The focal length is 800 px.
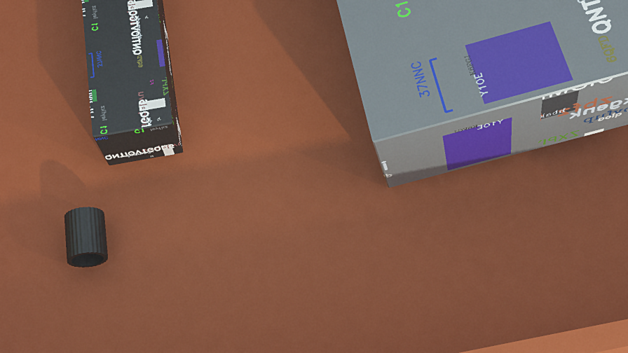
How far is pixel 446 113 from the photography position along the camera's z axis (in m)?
0.40

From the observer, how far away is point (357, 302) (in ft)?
1.40

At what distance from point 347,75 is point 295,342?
0.548ft

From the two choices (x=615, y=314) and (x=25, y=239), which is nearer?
(x=615, y=314)

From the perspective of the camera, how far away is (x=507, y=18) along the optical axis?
41.3cm

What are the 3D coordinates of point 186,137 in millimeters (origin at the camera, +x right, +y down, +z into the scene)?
(-75, -23, 474)

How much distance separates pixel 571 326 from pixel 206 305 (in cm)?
19.3

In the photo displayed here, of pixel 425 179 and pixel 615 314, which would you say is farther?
pixel 425 179

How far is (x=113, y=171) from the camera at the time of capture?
0.47 metres

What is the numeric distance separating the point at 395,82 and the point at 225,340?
16.1 cm

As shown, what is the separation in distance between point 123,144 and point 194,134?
0.150 feet

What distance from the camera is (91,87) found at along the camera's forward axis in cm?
44.9

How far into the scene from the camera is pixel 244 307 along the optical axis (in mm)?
428

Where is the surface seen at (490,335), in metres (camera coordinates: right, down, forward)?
(0.092, 0.083, 0.418)

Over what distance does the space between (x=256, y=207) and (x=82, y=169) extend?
10.5 cm

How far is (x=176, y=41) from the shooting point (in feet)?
1.66

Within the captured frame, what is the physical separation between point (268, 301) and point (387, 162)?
3.86 inches

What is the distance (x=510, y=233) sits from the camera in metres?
0.44

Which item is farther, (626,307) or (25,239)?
(25,239)

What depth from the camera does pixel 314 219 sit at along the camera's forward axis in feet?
1.47

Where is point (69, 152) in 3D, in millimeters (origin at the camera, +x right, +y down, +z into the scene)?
(-144, -14, 472)
